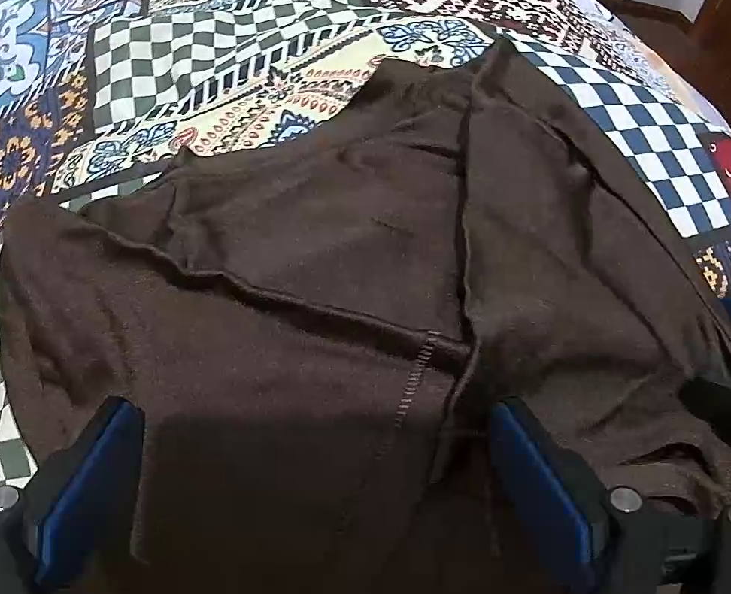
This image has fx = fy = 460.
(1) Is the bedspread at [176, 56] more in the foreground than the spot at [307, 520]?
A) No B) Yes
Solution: A
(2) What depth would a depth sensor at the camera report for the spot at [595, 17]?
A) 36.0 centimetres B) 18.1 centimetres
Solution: A
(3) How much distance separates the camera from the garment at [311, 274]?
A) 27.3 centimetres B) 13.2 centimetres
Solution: B
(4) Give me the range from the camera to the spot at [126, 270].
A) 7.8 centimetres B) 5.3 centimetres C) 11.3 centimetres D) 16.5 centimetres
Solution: C
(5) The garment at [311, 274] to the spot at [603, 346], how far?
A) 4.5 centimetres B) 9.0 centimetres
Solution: B
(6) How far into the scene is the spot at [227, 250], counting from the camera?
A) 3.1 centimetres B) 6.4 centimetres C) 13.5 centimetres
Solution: C
